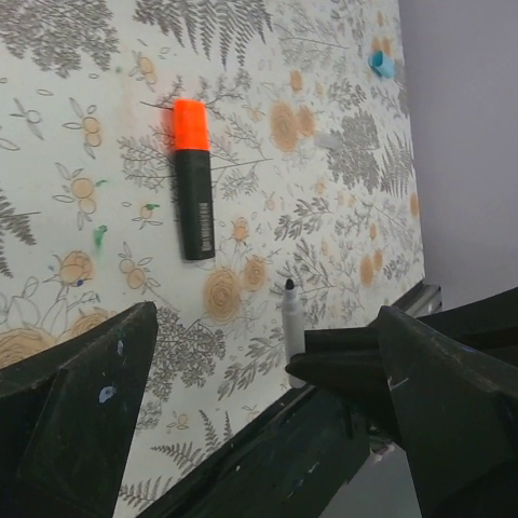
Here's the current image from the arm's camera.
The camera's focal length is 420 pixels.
Prompt: How much further along its pointing direction must the tool tip go to reach the level of the bright orange cap, in inches?
Response: roughly 6.7 inches

Prompt: Align with the bright orange cap: left or right?
Response: left

